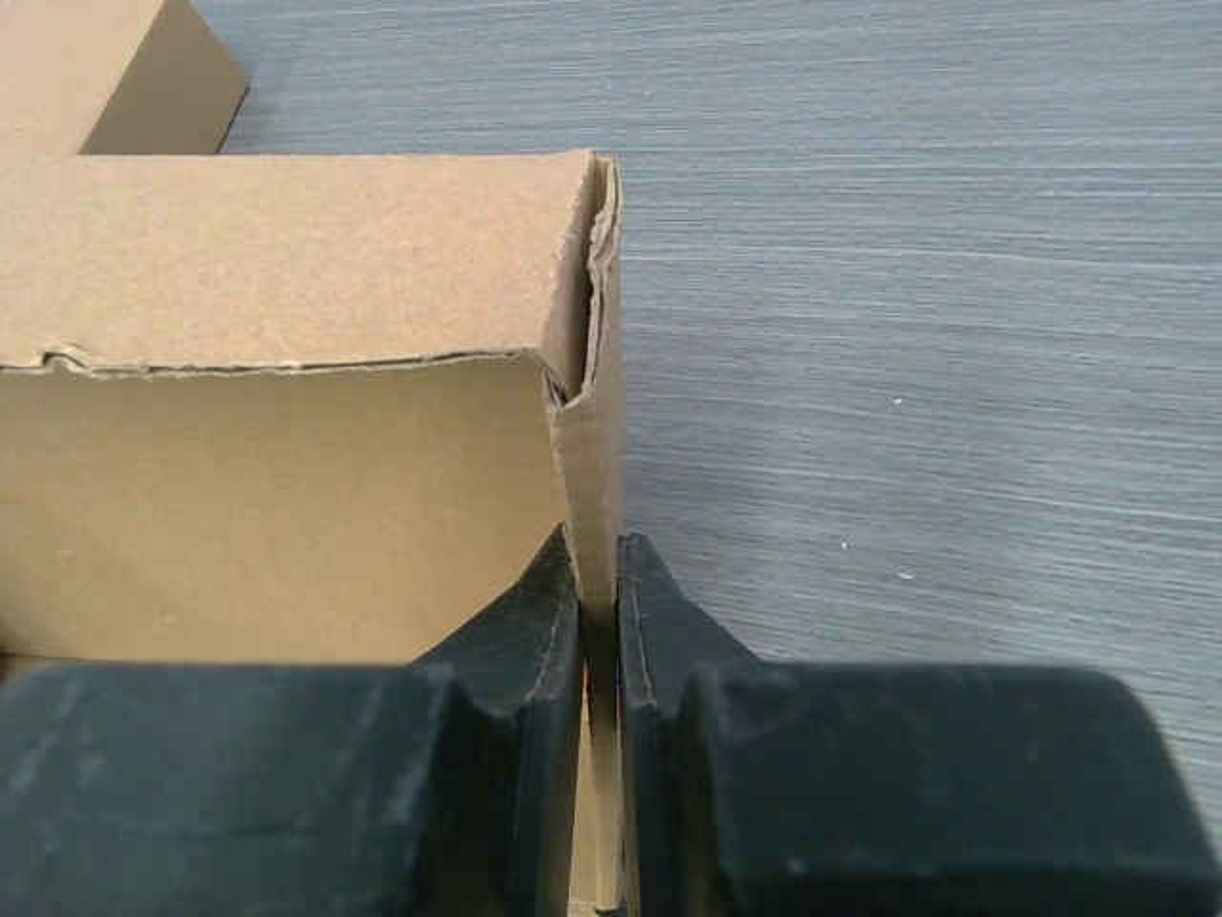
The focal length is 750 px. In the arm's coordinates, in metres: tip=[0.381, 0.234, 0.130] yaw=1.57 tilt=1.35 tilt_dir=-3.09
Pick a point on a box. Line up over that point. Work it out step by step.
Box: at (184, 367)
Going straight down, the gripper lands at: (599, 547)
Offset right in the image ≈ -0.035 m
Offset up in the image ≈ 0.000 m
Image right, in the arm's axes = (cos(yaw), sin(yaw)) = (cos(1.57), sin(1.57)) = (0.001, 1.000)
Image up, in the arm's axes = (-sin(yaw), cos(yaw)) = (-1.000, 0.001)
Move = offset right × image right + offset up × image up = -0.035 × (0.001, 1.000) + 0.000 × (-1.000, 0.001) = (0.000, -0.035) m
New position = tip + move = (0.381, 0.234) + (0.000, -0.035) = (0.381, 0.199) m
Length of the move = √(0.000² + (-0.035)²) = 0.035 m
Lined up to begin with (within 0.02 m)? 0.035 ≥ 0.02, so no
